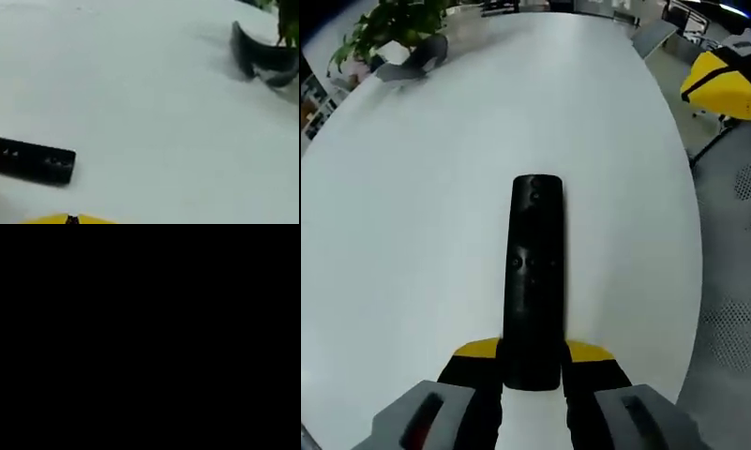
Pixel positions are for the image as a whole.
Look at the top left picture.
The remote at (13, 156) — depth? No need to be exact. Say it as you would aloud.
Twenty-two centimetres
The point at (184, 171) — depth? No need to be exact. Say it as you would aloud.
Twenty-eight centimetres
The point at (30, 124) — depth? No need to be exact. Say it as you would aloud.
Twenty-seven centimetres
The point at (201, 144) — depth? No need to be exact. Say it as you would aloud.
Thirty-two centimetres
The point at (268, 71) — depth? No need to be exact. Say it as you would aloud.
Forty-eight centimetres
The point at (236, 123) — depth? No need to be exact. Say it as you would aloud.
Thirty-six centimetres
Determine whether the point at (184, 12) or the point at (5, 38) is closer to the camera.
The point at (5, 38)
